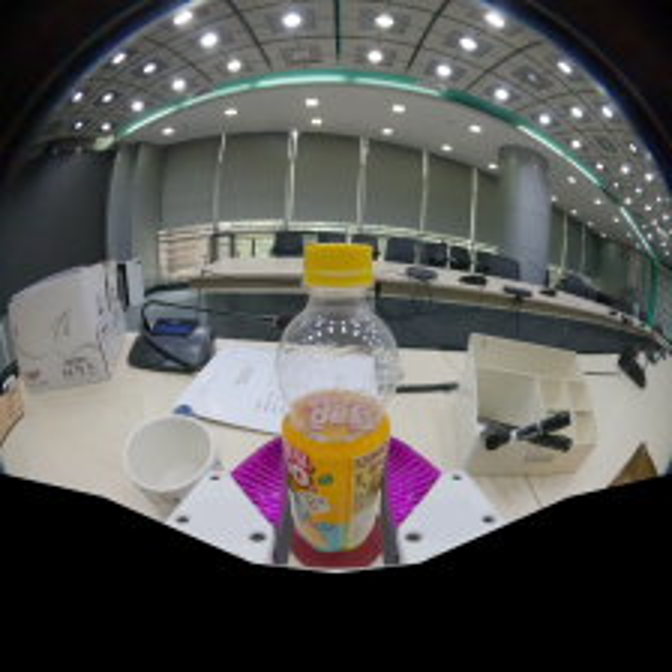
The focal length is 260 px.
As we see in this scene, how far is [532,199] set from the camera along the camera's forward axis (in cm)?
279.1

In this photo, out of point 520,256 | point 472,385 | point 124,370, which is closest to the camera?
point 472,385

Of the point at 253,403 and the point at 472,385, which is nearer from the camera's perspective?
the point at 472,385

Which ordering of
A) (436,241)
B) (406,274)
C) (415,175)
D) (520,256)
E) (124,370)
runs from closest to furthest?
1. (124,370)
2. (406,274)
3. (520,256)
4. (415,175)
5. (436,241)

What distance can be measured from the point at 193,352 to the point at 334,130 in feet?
16.897

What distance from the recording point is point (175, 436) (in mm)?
212

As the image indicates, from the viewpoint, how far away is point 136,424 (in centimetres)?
28.1

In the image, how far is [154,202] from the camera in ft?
11.567

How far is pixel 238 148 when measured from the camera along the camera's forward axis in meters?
3.791

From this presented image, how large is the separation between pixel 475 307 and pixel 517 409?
163.1 cm

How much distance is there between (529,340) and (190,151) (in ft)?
20.182

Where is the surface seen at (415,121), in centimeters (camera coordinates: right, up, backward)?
(125.2, 338.3, -293.2)

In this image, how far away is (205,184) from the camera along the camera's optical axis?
3.944 meters

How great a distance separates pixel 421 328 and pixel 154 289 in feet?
15.857

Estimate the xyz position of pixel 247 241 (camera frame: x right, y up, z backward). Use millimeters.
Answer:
(-1684, 1778, -4560)

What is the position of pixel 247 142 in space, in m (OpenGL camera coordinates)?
(-1.704, 3.697, -3.778)

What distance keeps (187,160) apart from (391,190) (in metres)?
4.207

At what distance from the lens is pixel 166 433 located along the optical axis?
0.206 metres

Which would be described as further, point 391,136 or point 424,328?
point 391,136

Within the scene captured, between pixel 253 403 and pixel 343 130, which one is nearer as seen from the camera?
pixel 253 403

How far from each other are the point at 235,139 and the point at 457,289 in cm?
493.6

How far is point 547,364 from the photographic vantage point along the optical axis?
31.3 centimetres

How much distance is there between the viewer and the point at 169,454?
21.4 centimetres
